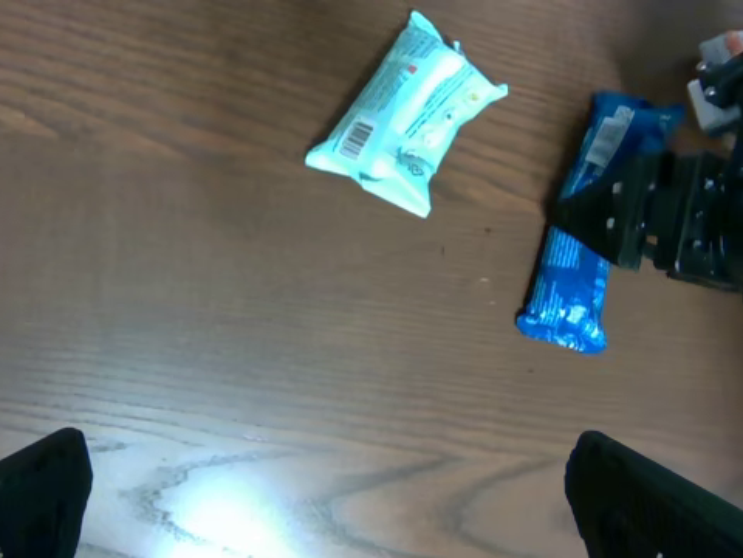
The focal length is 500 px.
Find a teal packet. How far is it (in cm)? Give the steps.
Location: (426, 93)
Endpoints: (364, 188), (464, 54)
Size in the image = √((464 − 364)² + (188 − 54)²) = 167 px
True size ≈ 10.6 cm
Depth = focal length × true size / size in the image = 500 × 10.6 / 167 = 31.7 cm
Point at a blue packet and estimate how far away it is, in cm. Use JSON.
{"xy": [633, 126], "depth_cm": 35.0}
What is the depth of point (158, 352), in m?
0.314
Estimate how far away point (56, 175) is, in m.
0.302
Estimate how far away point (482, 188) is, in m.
0.361
